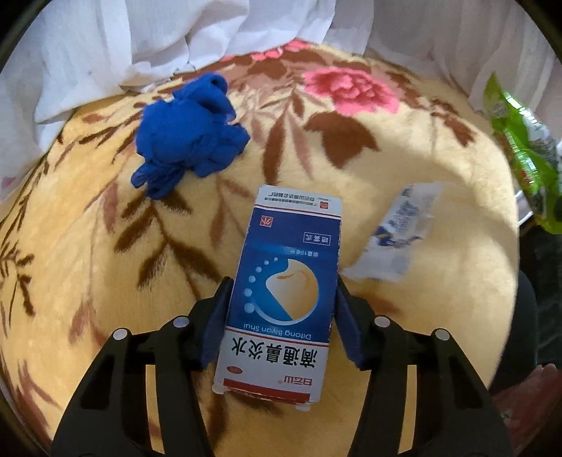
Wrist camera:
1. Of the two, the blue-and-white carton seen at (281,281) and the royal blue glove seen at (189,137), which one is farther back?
the royal blue glove
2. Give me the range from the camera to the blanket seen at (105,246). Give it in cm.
about 13.5 cm
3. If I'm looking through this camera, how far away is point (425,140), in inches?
about 9.4 in
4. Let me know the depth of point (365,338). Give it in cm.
about 7.0 cm
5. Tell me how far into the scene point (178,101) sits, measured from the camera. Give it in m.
about 0.135 m
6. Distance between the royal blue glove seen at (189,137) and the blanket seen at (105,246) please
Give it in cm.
about 11.5 cm
